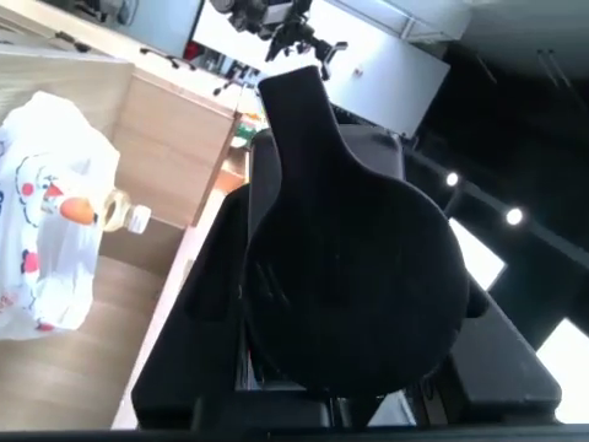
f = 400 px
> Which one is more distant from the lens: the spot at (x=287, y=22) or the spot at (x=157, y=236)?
spot at (x=287, y=22)
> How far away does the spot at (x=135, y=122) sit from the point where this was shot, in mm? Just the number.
899
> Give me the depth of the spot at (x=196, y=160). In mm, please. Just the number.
953
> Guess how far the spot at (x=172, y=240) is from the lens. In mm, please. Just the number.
983
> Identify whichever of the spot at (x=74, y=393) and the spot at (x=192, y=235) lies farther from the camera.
spot at (x=192, y=235)
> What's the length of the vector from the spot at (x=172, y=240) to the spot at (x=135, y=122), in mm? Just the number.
292
